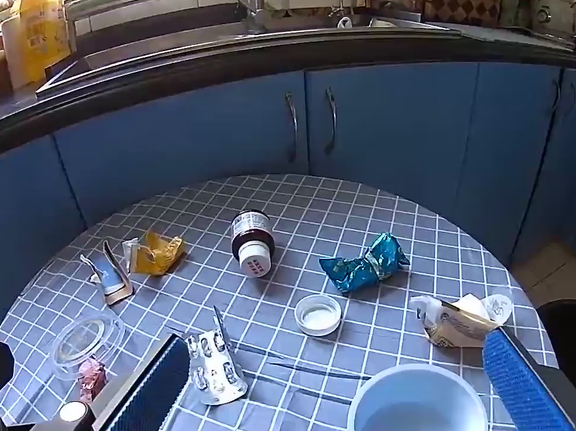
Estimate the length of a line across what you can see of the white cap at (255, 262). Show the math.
Actual size: about 3.5 cm
Edge pixels: (252, 241), (257, 277)
Size in the image = sqrt((257 - 252)^2 + (277 - 241)^2) = 36 px
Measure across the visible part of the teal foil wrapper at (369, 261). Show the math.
Actual size: about 7.5 cm
Edge pixels: (330, 278), (401, 249)
Size in the image = sqrt((401 - 330)^2 + (278 - 249)^2) = 77 px
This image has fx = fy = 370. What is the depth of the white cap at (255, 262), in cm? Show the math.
Depth = focal length * actual size / size in the image = 370 * 3.5 / 36 = 36.0 cm
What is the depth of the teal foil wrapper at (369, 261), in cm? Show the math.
Depth = focal length * actual size / size in the image = 370 * 7.5 / 77 = 36.0 cm
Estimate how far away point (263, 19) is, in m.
0.75
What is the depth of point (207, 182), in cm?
51.5
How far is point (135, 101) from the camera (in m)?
0.41
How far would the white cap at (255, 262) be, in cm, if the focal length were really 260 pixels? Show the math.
Depth = focal length * actual size / size in the image = 260 * 3.5 / 36 = 25.3 cm
